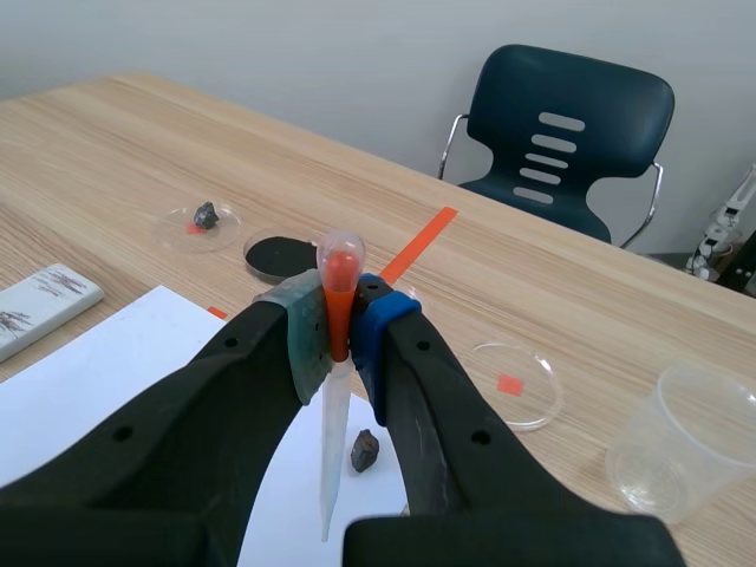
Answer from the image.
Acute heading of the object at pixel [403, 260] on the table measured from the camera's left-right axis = 59°
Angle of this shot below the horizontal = 41°
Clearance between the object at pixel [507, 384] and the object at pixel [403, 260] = 6 inches
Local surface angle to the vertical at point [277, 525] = 90°
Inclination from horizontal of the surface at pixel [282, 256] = 1°
